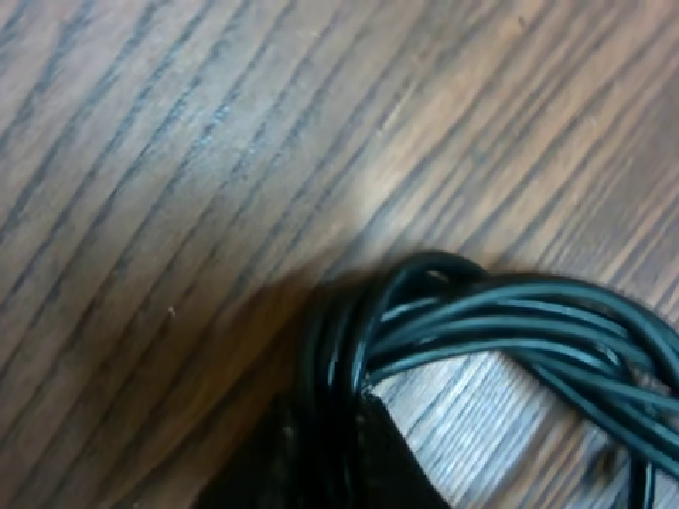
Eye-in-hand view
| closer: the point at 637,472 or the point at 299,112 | point at 299,112 |
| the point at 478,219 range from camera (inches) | 4.4 |
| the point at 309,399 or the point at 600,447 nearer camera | point at 309,399 |
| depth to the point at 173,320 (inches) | 3.9 |
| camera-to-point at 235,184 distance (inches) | 3.9 |
